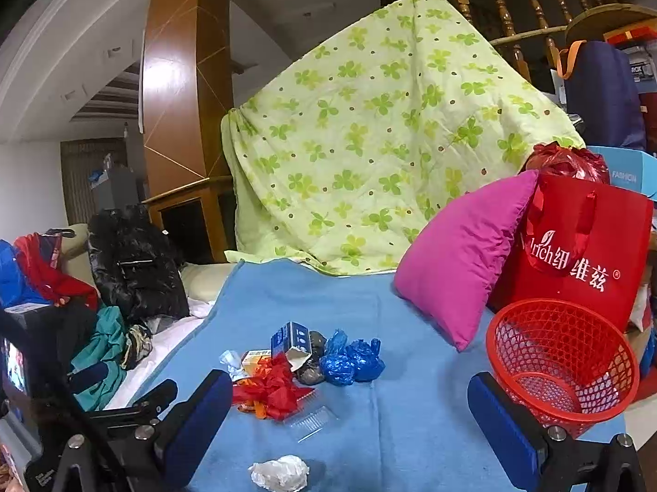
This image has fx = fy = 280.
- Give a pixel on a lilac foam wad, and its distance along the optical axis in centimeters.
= no lilac foam wad in view
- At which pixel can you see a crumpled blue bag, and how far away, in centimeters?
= (351, 362), 45.8 centimetres
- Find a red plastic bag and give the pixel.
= (275, 390)
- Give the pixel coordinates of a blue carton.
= (291, 339)
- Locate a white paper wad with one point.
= (280, 473)
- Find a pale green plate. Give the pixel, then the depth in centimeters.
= can't see any pale green plate
